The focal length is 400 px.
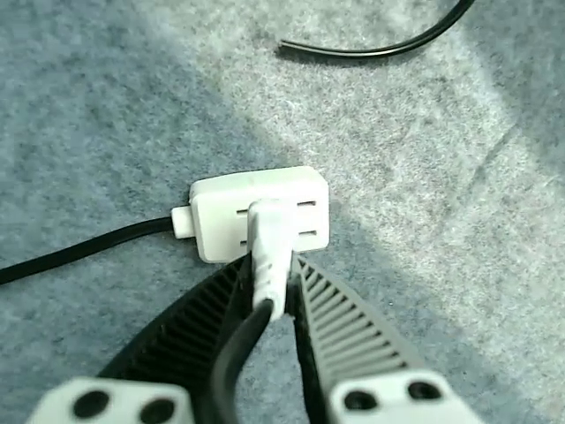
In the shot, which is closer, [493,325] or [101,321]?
[101,321]

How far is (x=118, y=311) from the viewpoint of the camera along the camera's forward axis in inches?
6.37

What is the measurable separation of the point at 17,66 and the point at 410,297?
186 millimetres

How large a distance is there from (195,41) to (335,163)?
70 millimetres

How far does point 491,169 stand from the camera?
18.4 cm

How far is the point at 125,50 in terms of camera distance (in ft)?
0.408

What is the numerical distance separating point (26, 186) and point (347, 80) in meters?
0.118

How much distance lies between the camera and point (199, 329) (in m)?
0.096

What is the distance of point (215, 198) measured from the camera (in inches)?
5.48

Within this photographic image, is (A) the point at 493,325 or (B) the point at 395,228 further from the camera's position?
(A) the point at 493,325

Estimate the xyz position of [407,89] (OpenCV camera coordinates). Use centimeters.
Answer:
(4.9, -4.9, 15.9)

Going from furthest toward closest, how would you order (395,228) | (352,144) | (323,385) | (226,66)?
(395,228) > (352,144) > (226,66) > (323,385)

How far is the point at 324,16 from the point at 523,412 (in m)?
0.276

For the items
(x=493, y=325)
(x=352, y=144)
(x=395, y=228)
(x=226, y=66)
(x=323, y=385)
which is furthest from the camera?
(x=493, y=325)

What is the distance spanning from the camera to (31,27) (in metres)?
0.116

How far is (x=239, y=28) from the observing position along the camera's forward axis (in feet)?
0.432

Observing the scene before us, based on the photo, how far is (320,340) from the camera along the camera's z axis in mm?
91

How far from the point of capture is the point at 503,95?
171 millimetres

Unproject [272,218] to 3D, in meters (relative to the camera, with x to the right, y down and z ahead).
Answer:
(-0.003, 0.002, 0.125)

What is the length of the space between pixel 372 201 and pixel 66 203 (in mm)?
119

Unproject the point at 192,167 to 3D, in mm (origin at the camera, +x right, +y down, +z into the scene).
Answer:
(-33, -17, 144)

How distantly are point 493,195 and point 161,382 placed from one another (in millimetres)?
170

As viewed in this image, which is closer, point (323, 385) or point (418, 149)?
point (323, 385)
